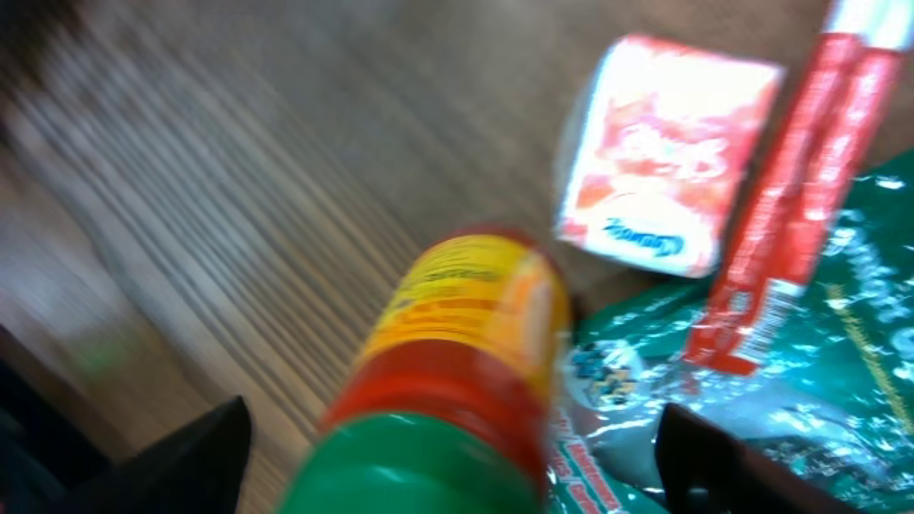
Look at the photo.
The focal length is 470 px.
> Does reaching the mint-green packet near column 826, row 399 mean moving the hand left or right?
right
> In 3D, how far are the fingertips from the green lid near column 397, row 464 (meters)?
0.04 m
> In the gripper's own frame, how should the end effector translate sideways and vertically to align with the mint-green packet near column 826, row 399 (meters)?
right: 0.15 m / down: 0.05 m
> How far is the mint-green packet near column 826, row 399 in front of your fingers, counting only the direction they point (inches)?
3 in
